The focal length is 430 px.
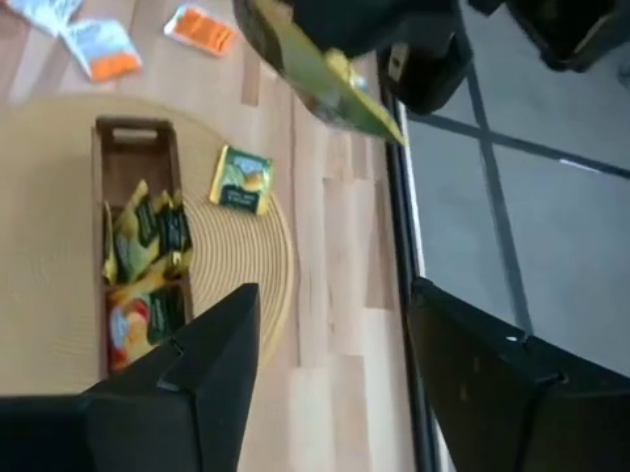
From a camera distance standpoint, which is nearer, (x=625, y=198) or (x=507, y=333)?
(x=507, y=333)

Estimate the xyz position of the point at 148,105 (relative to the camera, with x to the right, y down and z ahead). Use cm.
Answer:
(-19.1, -15.0, 48.2)

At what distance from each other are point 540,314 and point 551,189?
680mm

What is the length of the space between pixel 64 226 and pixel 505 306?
168.2 centimetres

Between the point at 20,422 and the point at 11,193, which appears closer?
the point at 20,422

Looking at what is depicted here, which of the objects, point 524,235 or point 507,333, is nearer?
point 507,333

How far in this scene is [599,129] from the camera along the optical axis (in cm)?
247.7

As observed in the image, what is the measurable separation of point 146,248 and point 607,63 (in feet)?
11.260

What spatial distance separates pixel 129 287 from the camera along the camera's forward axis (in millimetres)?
350

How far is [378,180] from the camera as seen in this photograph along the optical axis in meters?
0.575

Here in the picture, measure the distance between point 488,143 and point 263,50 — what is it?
2.118m

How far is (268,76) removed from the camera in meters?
0.567

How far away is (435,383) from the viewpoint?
0.304 ft

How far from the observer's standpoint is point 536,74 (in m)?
2.447

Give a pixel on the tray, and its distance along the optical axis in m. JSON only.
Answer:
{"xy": [131, 131], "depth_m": 0.409}

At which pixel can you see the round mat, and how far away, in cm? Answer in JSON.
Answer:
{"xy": [3, 262], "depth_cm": 36.9}

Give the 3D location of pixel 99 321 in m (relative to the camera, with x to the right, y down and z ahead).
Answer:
(-0.175, 0.070, 0.340)

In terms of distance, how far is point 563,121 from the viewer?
237.0 cm

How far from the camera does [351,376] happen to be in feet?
1.505
